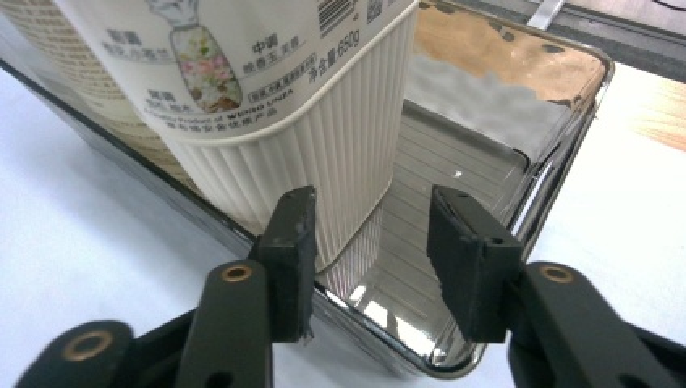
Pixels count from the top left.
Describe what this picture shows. A black two-fingered gripper is held over the edge of a shiny, clear-looking bin that has white ribbed packaging with a printed label inside it.
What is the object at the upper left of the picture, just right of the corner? It is a white ribbed plastic container with a printed label.
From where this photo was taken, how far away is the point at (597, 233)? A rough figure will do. Approximately 19 cm.
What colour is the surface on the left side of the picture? White or pale bluish-white
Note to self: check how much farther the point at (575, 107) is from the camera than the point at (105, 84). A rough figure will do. Estimated 5 cm.
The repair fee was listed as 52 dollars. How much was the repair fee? The repair fee was 52 dollars.
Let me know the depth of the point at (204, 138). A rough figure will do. About 8 cm from the camera.
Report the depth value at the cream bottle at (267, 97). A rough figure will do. 8 cm or so.
